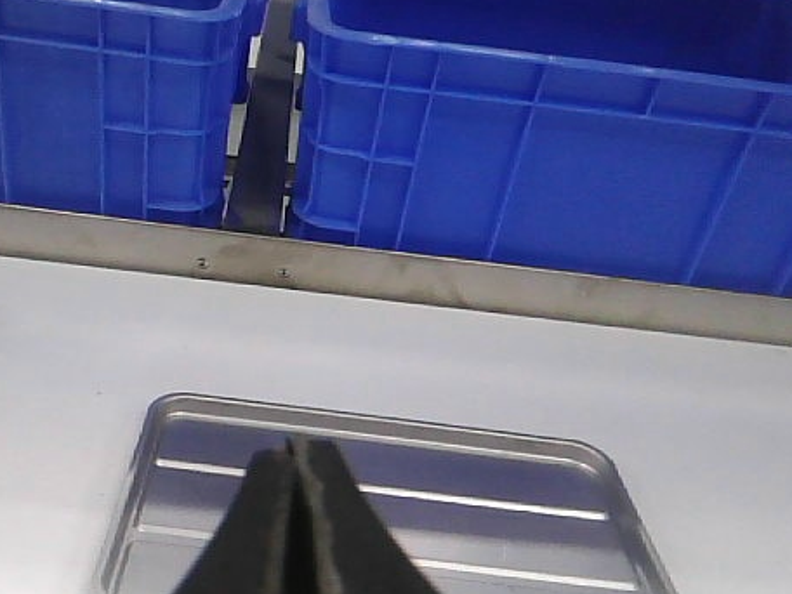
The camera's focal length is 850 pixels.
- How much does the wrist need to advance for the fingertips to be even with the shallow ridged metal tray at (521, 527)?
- 23 cm.
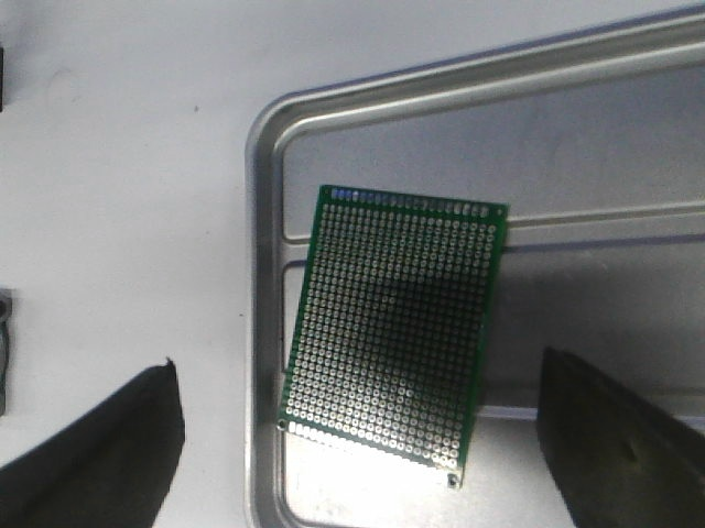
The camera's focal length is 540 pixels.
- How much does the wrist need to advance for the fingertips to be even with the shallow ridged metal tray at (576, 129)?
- 5 cm.
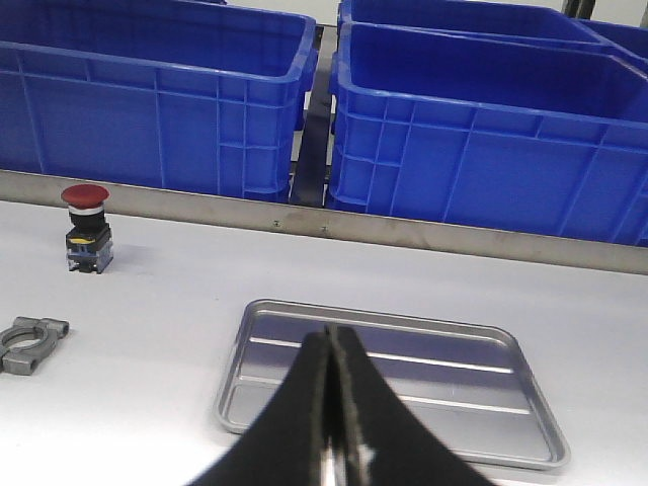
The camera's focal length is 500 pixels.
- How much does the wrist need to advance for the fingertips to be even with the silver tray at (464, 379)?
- 23 cm.
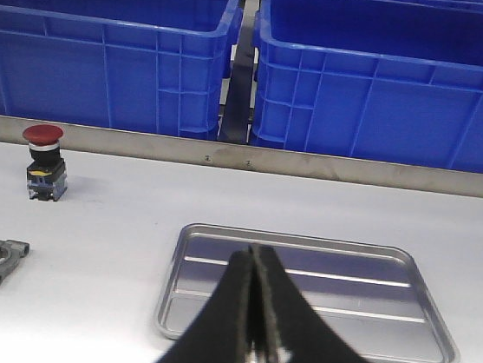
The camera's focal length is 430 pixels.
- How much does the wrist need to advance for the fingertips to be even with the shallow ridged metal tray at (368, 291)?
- 23 cm.
